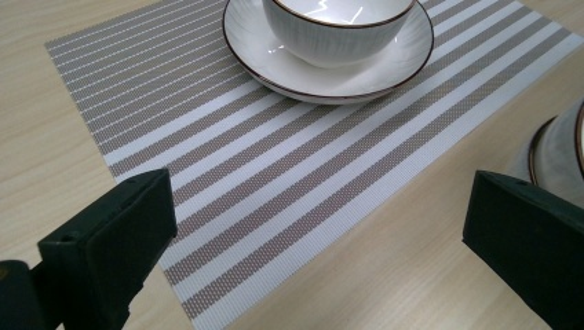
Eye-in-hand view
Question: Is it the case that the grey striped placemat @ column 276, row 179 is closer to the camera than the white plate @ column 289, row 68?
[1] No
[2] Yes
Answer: [2] Yes

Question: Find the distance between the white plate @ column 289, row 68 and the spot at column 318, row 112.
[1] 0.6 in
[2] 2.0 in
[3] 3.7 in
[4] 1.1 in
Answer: [2] 2.0 in

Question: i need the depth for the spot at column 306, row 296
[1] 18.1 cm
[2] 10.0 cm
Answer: [1] 18.1 cm

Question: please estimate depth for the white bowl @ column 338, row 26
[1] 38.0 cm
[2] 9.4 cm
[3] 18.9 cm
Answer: [3] 18.9 cm

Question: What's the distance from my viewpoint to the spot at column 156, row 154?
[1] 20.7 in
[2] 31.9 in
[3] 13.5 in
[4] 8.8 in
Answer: [4] 8.8 in

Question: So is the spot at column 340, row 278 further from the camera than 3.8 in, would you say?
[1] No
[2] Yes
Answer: [2] Yes

